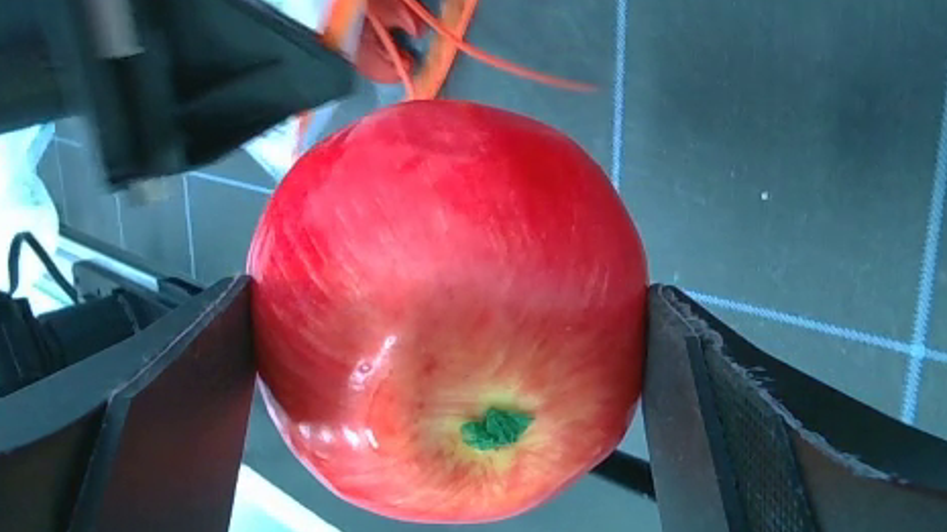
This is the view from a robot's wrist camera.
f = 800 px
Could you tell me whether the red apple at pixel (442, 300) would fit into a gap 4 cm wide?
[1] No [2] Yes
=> 1
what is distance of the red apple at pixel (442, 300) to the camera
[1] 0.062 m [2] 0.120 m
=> 2
